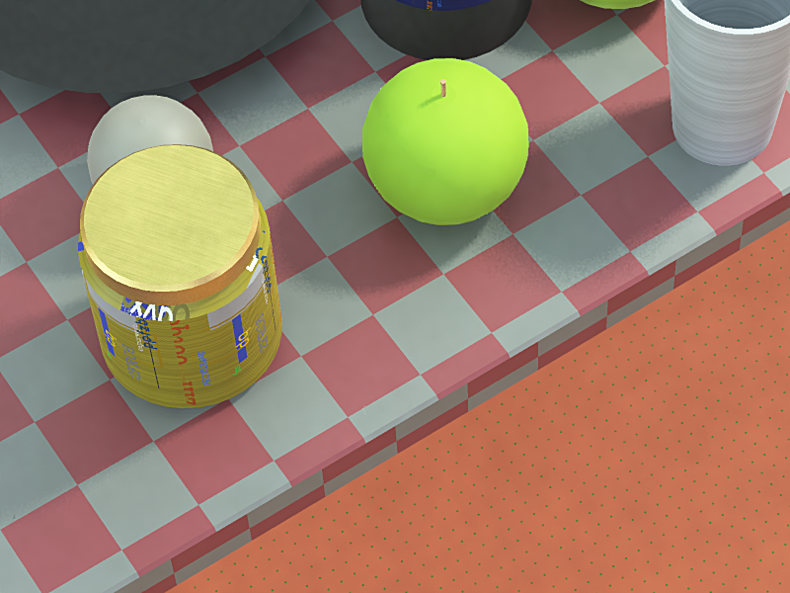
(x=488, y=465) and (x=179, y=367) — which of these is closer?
(x=179, y=367)

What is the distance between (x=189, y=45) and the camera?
1.29 m

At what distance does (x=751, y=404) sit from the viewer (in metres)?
1.94

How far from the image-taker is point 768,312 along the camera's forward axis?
1988 millimetres

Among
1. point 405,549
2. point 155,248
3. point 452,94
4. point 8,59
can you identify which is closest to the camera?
point 155,248

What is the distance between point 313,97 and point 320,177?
4.9cm

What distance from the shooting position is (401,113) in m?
1.19

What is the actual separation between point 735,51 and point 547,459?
2.620ft

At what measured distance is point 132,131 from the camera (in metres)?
1.20

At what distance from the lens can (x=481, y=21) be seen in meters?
1.27

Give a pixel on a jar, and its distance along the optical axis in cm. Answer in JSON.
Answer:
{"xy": [180, 276], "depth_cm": 110.6}

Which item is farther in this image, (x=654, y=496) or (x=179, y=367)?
(x=654, y=496)

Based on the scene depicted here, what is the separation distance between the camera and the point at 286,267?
122.7 cm

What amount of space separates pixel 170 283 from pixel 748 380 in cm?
92.9

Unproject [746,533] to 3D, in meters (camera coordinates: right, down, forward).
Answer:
(0.257, 0.173, 1.885)

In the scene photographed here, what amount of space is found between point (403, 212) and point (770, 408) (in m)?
0.79

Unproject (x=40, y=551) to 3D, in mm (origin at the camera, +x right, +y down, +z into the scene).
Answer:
(-158, 114, 1149)

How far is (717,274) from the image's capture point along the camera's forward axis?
79.11 inches
